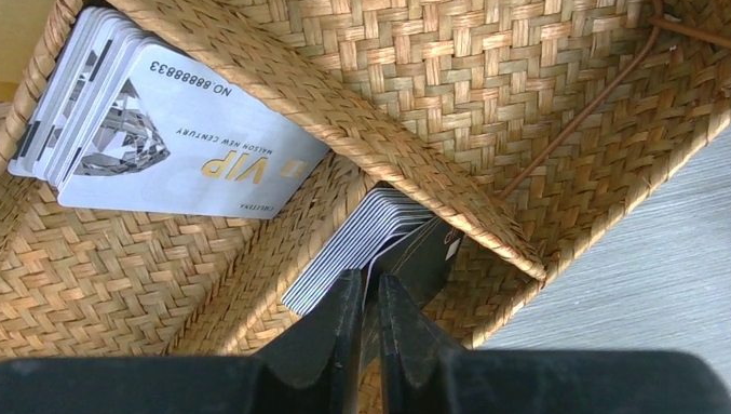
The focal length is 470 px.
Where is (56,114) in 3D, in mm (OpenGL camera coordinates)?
(-77, 23, -118)

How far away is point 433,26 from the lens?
0.560 feet

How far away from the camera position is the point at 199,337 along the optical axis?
20.9 cm

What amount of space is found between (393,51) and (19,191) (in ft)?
0.467

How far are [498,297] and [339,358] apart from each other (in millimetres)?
104

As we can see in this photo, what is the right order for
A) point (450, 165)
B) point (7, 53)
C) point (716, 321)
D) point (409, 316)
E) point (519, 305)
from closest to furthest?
point (409, 316)
point (7, 53)
point (519, 305)
point (450, 165)
point (716, 321)

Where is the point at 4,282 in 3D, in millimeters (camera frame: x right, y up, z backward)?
(-162, -34, -210)

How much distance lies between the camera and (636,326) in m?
0.280

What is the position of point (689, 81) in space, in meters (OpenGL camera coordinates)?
(0.107, 0.041, -0.151)

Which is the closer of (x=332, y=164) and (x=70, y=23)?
(x=70, y=23)

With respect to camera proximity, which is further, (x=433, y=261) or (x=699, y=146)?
(x=433, y=261)

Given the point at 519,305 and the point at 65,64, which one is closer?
the point at 65,64

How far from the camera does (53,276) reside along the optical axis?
0.695ft

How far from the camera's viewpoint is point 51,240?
0.202 m

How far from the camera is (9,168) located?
12.6cm

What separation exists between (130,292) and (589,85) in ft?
0.737

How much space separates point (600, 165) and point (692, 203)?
0.106m

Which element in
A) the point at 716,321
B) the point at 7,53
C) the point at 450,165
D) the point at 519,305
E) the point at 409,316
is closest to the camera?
the point at 409,316

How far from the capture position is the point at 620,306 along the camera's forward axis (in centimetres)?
26.8

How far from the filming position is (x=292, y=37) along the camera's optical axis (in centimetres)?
16.8

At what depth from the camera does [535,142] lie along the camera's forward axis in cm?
20.0

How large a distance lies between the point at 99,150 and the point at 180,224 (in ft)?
0.277

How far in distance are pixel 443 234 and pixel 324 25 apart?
86 mm
